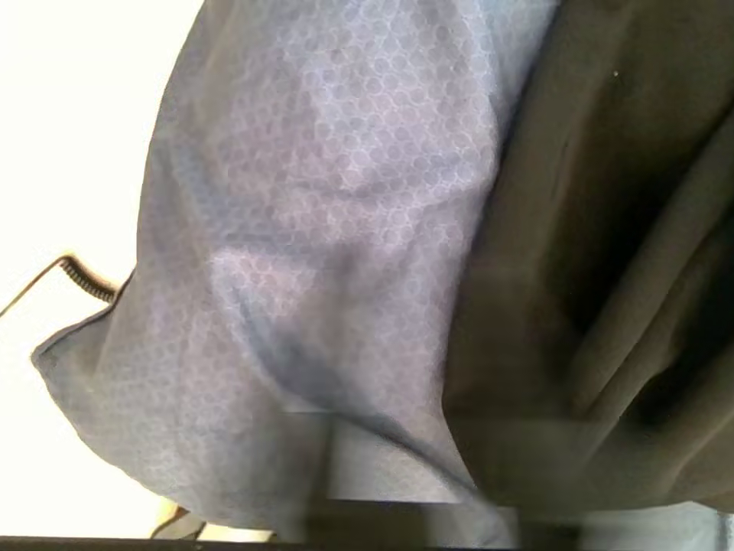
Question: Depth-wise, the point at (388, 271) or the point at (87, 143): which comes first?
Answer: the point at (388, 271)

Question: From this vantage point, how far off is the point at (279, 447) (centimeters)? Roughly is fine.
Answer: around 24 centimetres

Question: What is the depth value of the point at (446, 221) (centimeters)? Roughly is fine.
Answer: around 23 centimetres

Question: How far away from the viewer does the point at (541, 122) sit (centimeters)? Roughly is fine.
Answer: around 21 centimetres

